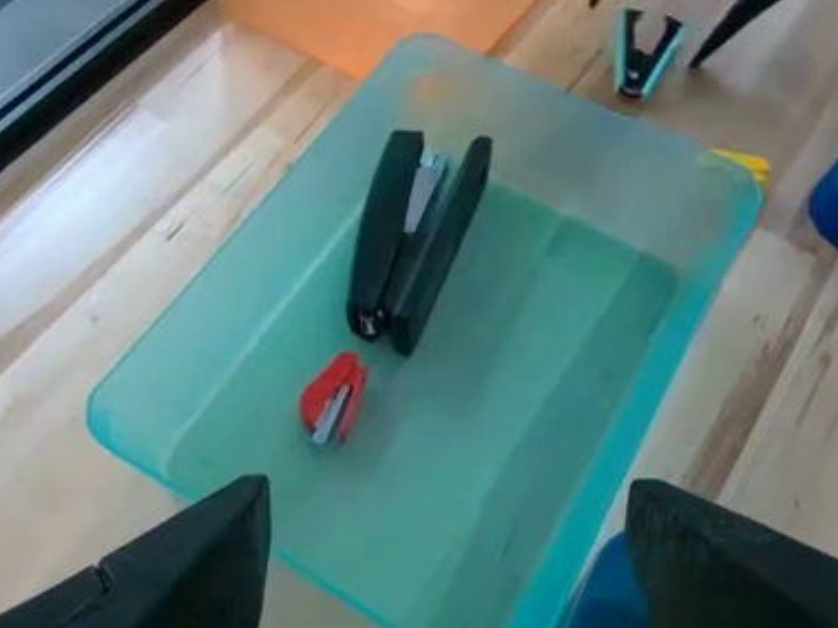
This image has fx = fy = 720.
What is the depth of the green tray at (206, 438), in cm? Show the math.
Physical size ~ 25.8 cm
Edge pixels: (292, 564), (570, 93)
Apparent size = sqrt((570 - 292)**2 + (564 - 93)**2) = 547 px
Distance from the camera = focal length * physical size / apparent size = 720 * 25.8 / 547 = 34.0 cm
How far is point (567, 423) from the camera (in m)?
0.340
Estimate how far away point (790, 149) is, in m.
0.416
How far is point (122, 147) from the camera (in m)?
0.409
